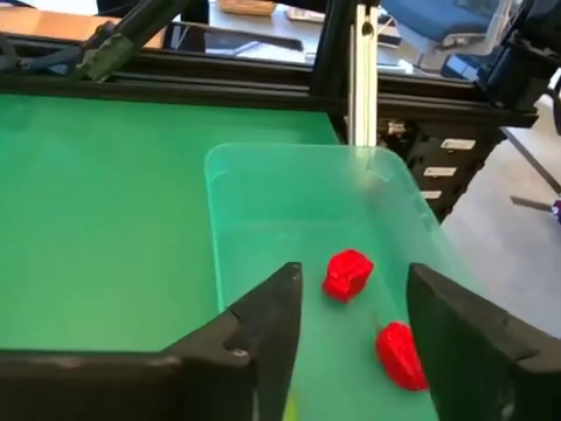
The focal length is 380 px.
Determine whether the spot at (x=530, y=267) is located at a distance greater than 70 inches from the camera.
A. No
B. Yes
A
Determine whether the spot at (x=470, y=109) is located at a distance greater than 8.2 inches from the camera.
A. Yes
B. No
A
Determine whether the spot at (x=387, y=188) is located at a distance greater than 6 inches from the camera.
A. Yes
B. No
A
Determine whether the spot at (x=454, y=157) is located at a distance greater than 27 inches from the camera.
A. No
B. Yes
A
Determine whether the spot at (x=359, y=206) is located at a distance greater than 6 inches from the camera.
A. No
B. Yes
B
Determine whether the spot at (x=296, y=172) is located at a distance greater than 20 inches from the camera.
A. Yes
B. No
B
